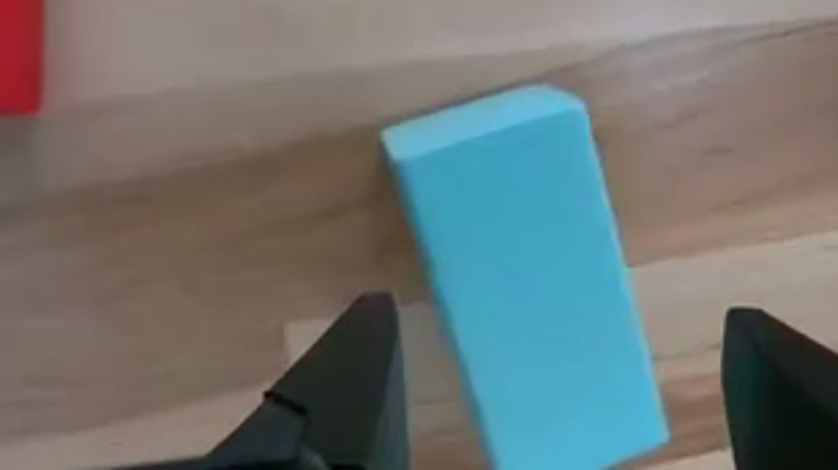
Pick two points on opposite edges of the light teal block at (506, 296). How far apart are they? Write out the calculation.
True size ≈ 2.8 cm
Opposite edges: (444, 318), (620, 259)
Size in the image = √((620 − 444)² + (318 − 259)²) = 186 px
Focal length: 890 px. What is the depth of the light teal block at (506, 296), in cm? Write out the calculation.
Distance = focal length × true size / size in the image = 890 × 2.8 / 186 = 13.4 cm
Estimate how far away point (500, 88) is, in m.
0.15
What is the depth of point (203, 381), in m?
0.15
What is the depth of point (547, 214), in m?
0.13
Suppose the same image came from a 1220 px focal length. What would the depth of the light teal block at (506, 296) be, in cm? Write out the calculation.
Distance = focal length × true size / size in the image = 1220 × 2.8 / 186 = 18.4 cm
